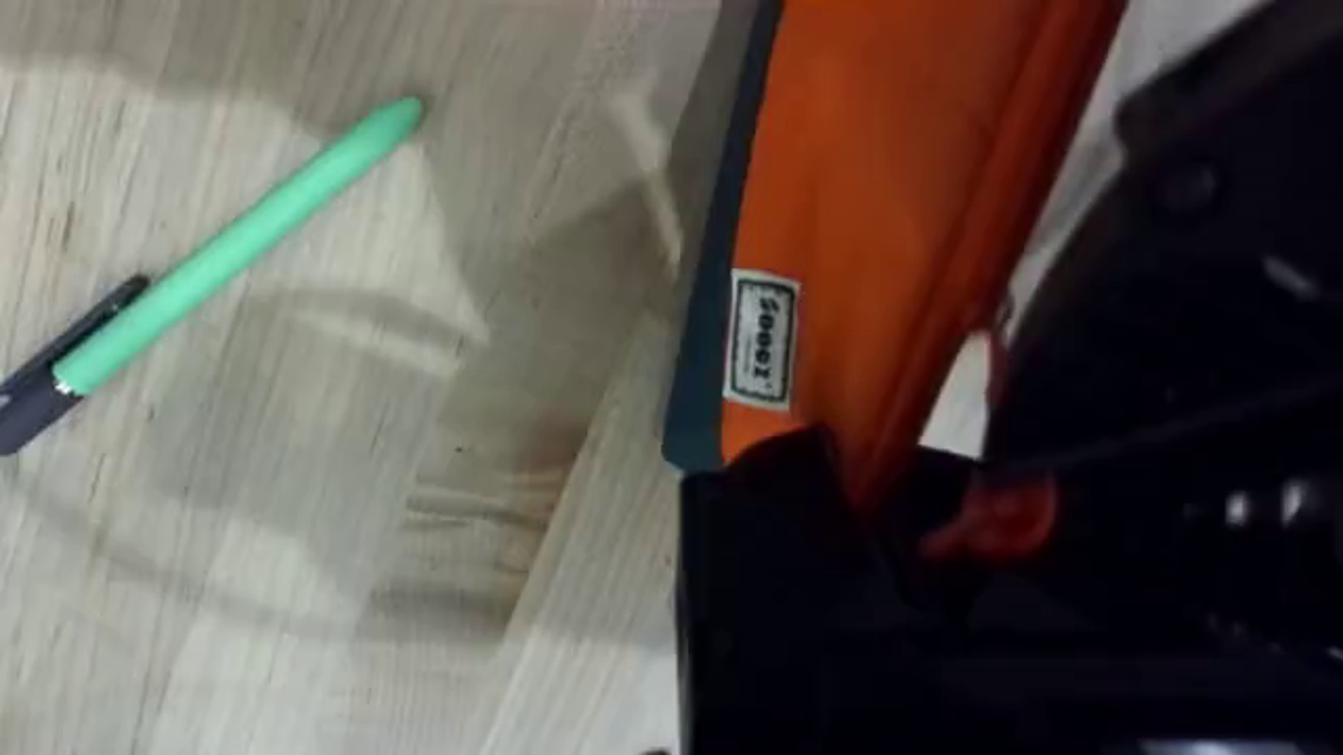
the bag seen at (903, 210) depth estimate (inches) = 6.6
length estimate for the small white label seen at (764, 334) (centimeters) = 3.5
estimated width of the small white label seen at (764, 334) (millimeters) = 17
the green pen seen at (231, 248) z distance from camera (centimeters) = 19.6
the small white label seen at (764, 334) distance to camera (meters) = 0.195
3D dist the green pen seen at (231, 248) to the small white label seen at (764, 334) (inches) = 5.4
